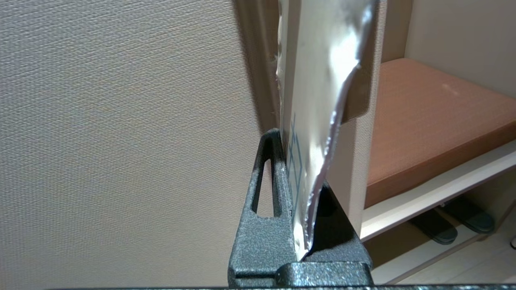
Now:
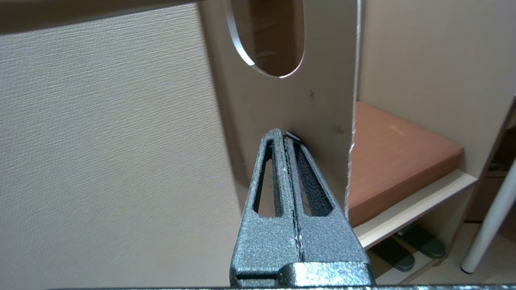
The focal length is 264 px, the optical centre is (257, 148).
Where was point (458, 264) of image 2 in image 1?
[508, 240]
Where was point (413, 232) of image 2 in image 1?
[457, 205]
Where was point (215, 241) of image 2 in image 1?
[239, 207]
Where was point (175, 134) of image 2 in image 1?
[186, 75]
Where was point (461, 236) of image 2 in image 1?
[515, 211]
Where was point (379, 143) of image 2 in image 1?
[427, 105]
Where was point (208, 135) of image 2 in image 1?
[228, 77]
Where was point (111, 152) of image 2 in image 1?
[108, 97]
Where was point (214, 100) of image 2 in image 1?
[234, 28]
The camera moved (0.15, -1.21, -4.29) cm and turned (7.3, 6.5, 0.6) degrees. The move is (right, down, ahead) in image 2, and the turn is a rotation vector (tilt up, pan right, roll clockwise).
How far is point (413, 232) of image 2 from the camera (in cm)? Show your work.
Same point in image 1: (457, 205)
Lens distortion: small
With the camera's turn undone = (457, 205) rotated by (-7.3, -6.5, -0.6) degrees = (420, 234)
Shift in x = 420 - 413 = 7 px, too small to triangulate
Depth ≈ 101.2 cm
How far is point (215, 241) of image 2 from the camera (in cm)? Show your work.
Same point in image 1: (239, 207)
Lens distortion: small
With the camera's turn undone = (239, 207) rotated by (-7.3, -6.5, -0.6) degrees = (208, 245)
Shift in x = 208 - 215 = -7 px, too small to triangulate
Depth ≈ 25.8 cm
